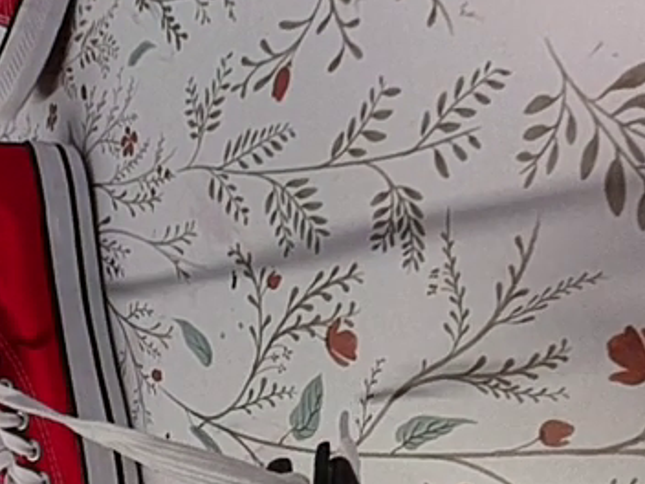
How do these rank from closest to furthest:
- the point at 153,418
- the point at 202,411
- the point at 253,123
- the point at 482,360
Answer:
the point at 482,360 → the point at 253,123 → the point at 202,411 → the point at 153,418

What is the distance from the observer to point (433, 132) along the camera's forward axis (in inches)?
5.84

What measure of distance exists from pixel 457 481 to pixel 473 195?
0.230 ft

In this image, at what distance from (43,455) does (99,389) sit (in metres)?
0.04

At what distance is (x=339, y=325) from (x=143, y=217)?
114 millimetres

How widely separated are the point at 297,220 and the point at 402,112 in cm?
4.8

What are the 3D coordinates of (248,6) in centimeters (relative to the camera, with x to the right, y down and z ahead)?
(-2.5, -7.9, 19.9)

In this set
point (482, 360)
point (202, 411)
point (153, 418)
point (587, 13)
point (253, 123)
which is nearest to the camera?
point (587, 13)

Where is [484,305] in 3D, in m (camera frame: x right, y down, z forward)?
(0.037, 0.015, 0.140)

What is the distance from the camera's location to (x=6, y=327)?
258 millimetres

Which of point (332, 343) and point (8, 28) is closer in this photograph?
point (332, 343)

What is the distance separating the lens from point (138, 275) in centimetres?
25.4

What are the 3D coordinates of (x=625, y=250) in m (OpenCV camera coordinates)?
(0.061, 0.003, 0.116)

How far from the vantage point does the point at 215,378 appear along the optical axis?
0.705ft

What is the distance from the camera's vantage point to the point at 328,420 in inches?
6.92

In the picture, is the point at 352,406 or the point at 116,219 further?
the point at 116,219

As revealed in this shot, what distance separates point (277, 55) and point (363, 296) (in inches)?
3.13

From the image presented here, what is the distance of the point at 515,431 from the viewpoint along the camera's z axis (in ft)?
0.44

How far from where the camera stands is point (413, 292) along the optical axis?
15.4cm

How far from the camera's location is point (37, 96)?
1.140ft

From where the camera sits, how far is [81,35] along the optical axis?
30.1cm

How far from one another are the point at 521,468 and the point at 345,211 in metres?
0.08

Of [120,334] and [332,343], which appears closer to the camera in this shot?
[332,343]
